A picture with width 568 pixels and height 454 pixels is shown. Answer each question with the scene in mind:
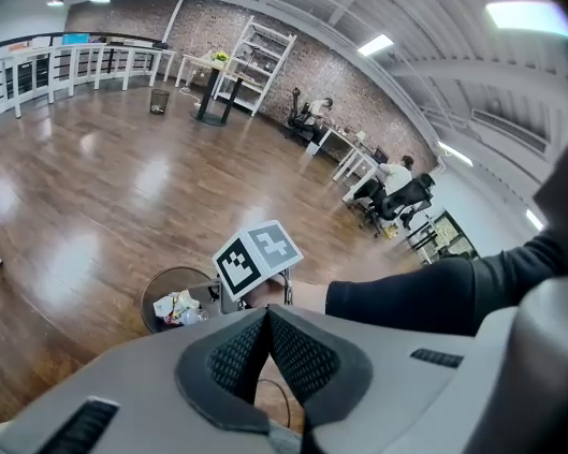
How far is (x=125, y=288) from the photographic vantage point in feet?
1.51

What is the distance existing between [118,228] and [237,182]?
92.8 centimetres

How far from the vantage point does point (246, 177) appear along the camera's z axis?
1416 millimetres

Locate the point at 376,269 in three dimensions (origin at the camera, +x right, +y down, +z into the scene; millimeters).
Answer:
(1051, 482, 1712)

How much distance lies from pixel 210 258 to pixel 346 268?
44.71 inches

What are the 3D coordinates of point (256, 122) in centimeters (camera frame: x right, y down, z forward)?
(-49.7, -200.7, 276.6)

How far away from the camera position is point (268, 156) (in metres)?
2.00

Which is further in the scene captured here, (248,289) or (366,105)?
(366,105)

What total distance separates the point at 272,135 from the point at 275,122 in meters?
1.00

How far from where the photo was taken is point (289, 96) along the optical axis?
10.197 feet

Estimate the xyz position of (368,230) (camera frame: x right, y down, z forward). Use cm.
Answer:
(126.2, 4.8, 230.9)

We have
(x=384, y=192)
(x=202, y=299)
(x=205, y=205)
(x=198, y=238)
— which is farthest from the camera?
(x=384, y=192)

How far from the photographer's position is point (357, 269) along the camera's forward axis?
148.6 cm

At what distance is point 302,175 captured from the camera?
217.3 cm

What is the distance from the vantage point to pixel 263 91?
2.82 metres

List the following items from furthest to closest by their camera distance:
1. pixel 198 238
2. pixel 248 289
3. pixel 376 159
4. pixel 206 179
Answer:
pixel 376 159 > pixel 206 179 > pixel 198 238 > pixel 248 289

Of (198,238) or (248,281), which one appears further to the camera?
(198,238)

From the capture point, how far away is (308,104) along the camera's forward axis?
3221 millimetres

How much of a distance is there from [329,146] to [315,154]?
64.5 centimetres

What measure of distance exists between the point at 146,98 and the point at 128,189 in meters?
2.01

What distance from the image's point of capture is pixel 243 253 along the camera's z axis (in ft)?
0.58

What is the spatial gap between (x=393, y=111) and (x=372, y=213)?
3.36 metres

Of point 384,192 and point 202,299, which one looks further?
point 384,192
